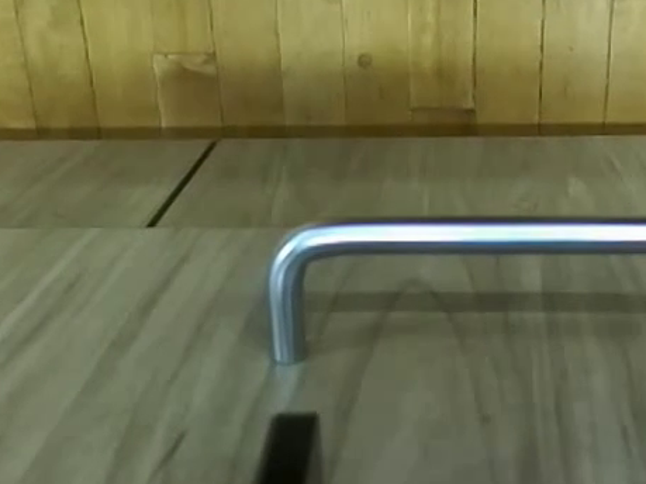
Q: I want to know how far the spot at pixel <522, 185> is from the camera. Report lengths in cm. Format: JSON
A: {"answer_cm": 73.6}
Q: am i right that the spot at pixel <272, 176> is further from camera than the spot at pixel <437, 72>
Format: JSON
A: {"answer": false}
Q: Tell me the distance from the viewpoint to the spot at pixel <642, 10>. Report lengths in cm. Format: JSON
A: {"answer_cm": 90.9}
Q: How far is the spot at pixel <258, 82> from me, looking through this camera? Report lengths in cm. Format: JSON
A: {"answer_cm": 97.6}
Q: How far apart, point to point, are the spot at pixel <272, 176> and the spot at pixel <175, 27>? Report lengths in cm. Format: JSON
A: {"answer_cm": 25.9}
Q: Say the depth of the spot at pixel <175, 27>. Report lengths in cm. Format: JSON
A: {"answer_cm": 96.9}
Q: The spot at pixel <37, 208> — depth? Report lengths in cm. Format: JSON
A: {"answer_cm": 70.9}
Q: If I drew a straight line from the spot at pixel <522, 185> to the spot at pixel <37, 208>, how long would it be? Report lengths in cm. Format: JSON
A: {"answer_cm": 33.3}
